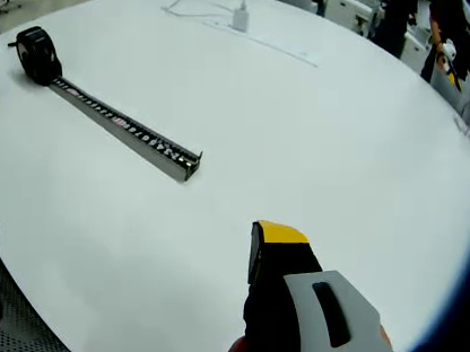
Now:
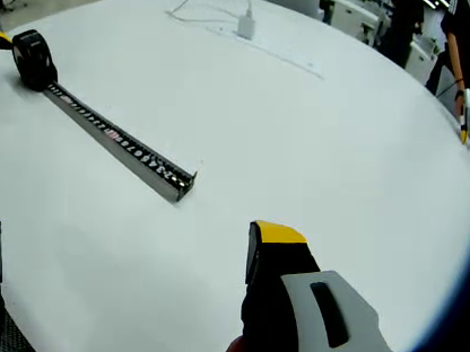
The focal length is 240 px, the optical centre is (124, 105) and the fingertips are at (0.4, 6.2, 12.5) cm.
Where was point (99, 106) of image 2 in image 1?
[105, 97]
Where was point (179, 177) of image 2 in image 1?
[186, 158]
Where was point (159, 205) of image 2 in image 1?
[166, 186]
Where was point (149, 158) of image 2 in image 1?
[156, 142]
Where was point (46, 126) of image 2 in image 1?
[52, 119]
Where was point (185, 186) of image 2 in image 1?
[192, 166]
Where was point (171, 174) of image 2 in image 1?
[178, 155]
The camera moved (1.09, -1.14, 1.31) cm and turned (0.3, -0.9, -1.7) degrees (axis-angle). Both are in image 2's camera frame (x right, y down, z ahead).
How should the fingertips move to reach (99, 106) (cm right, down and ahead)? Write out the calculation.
In image 1: (105, 97)
Lens distortion: too large to triangulate
Estimated depth ≈ 30.8 cm
Right of the camera = (x - centre x) × depth / focal length = (99 - 124) × 30.8 / 240 = -3.2 cm
Down from the camera = (y - centre y) × depth / focal length = (106 - 105) × 30.8 / 240 = 0.1 cm
Offset = (right, down, depth) - fingertips = (-3.2, 0.1, 30.8) - (0.4, 6.2, 12.5) = (-3.6, -6.1, 18.3) cm
Between the fingers? no
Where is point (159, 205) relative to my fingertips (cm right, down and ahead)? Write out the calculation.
In image 1: (166, 186)
Lens distortion: too large to triangulate
Estimated depth ≈ 19.7 cm
Right of the camera ≈ 3.1 cm
Down from the camera ≈ 8.9 cm
Offset = (right, down, depth) - fingertips = (3.1, 8.9, 19.7) - (0.4, 6.2, 12.5) = (2.7, 2.7, 7.2) cm
Between the fingers? no
